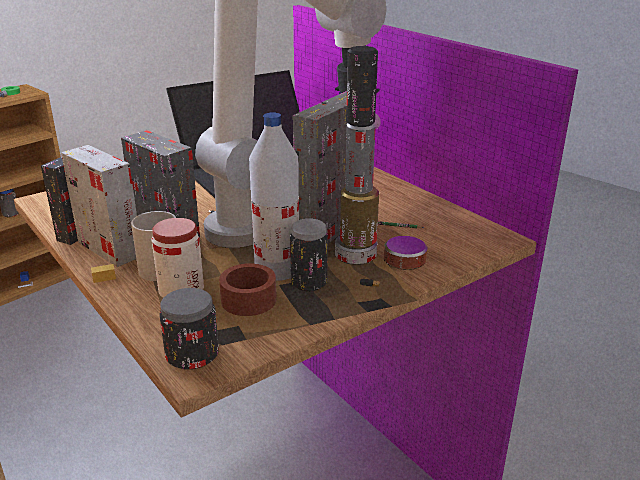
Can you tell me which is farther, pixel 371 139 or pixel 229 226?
pixel 229 226

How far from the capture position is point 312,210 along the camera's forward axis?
1.32m

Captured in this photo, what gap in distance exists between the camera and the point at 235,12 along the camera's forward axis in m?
1.20

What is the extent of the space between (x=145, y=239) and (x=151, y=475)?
1046mm

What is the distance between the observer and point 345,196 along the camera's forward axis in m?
1.26

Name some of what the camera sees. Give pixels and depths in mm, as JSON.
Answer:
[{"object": "can", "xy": [360, 159], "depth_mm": 1224}, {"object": "box", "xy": [161, 175], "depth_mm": 1311}]

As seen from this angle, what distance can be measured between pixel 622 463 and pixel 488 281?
915 mm

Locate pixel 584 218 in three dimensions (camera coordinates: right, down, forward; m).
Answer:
(1.389, -0.113, 3.490)

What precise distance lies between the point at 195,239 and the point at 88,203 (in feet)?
0.90

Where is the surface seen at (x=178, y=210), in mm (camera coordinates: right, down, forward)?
(-287, -60, 1346)

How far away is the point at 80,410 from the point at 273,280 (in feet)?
4.46

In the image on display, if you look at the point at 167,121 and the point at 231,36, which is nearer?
the point at 231,36

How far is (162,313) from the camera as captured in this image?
1003 mm

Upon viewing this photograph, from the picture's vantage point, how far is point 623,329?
2.62m

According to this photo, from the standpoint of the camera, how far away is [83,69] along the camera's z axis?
3.48 metres

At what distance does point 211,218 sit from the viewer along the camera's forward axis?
4.656 ft

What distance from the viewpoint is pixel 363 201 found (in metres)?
1.25

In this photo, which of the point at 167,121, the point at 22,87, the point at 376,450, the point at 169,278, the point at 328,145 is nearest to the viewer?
the point at 169,278
